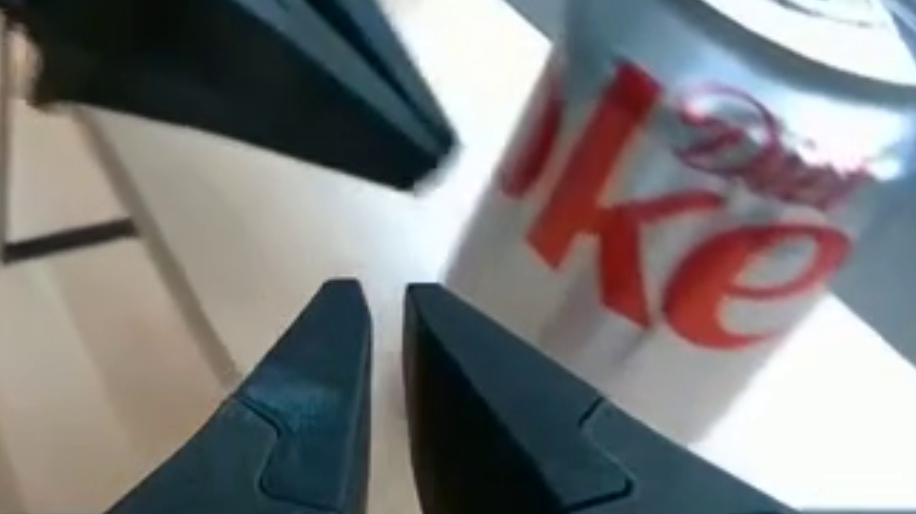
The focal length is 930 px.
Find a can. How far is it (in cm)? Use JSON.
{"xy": [726, 135], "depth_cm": 14.4}
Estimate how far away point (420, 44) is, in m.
0.36
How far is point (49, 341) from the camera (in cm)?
39.1
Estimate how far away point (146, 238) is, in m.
0.26
